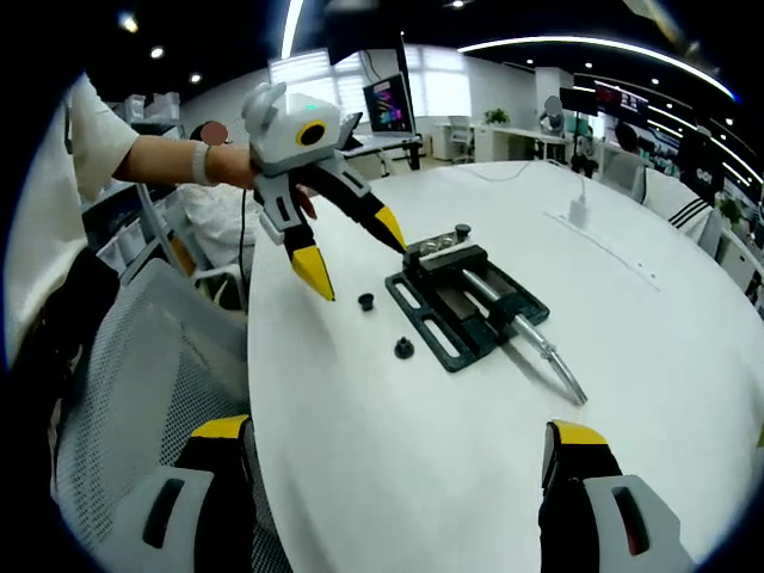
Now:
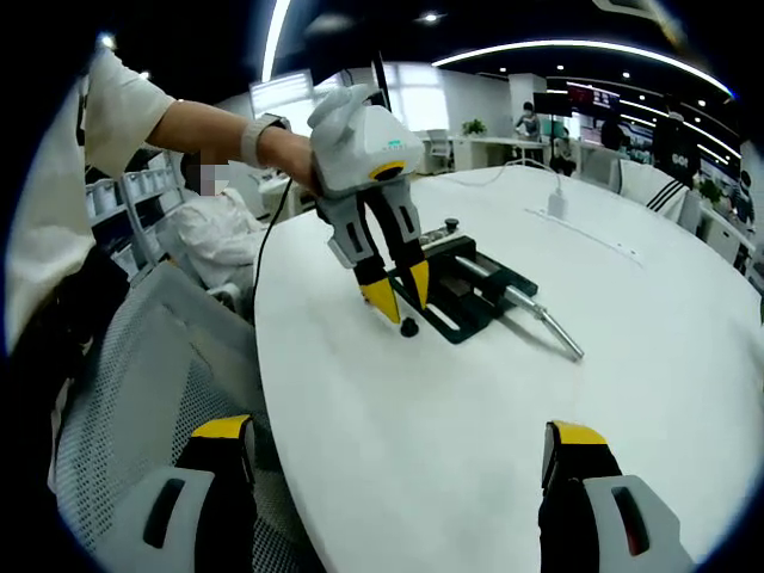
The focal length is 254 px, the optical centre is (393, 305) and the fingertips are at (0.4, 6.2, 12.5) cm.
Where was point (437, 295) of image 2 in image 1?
[437, 311]
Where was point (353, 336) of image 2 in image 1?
[345, 350]
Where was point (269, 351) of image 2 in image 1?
[260, 355]
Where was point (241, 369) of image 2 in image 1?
[233, 370]
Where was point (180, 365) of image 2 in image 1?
[170, 368]
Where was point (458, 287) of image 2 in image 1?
[462, 306]
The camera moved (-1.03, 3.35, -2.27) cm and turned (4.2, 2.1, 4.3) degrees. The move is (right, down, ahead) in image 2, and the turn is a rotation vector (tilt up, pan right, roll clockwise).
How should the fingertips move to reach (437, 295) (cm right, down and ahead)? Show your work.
Match in image 1: (437, 311)
Lens distortion: small
Corrected for the turn = (437, 311) rotated by (-4.2, -2.1, -4.3) degrees = (429, 327)
Shift in y = 327 - 295 = 32 px
Pixels from centre = 327 - 305 = 22 px
Depth = (focal length * move down - pixels from centre * move ahead) / shift = (254 * 3.35 - 22 * (-2.27)) / 32 = (850.9 - (-49.94)) / 32 = 900.84 / 32 = 28.2 cm
Right of the camera = (x - centre x) * depth / focal length = (437 - 393) * 28.2 / 254 = 4.9 cm
Down from the camera = (y - centre y) * depth / focal length = (295 - 305) * 28.2 / 254 = -1.1 cm
Offset = (right, down, depth) - fingertips = (4.9, -1.1, 28.2) - (0.4, 6.2, 12.5) = (4.5, -7.3, 15.7) cm
Would the fingertips close on that exact spot? no
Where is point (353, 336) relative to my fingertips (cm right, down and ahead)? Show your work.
Match in image 1: (345, 350)
Lens distortion: small
Corrected for the turn = (345, 350) rotated by (-4.2, -2.1, -4.3) degrees = (339, 374)
Shift in y = 374 - 336 = 38 px
Pixels from centre = 374 - 305 = 69 px
Depth = (focal length * move down - pixels from centre * move ahead) / shift = (254 * 3.35 - 69 * (-2.27)) / 38 = (850.9 - (-156.63)) / 38 = 1007.53 / 38 = 26.5 cm
Right of the camera = (x - centre x) * depth / focal length = (353 - 393) * 26.5 / 254 = -4.2 cm
Down from the camera = (y - centre y) * depth / focal length = (336 - 305) * 26.5 / 254 = 3.2 cm
Offset = (right, down, depth) - fingertips = (-4.2, 3.2, 26.5) - (0.4, 6.2, 12.5) = (-4.6, -3.0, 14.0) cm
Would the fingertips close on that exact spot? no
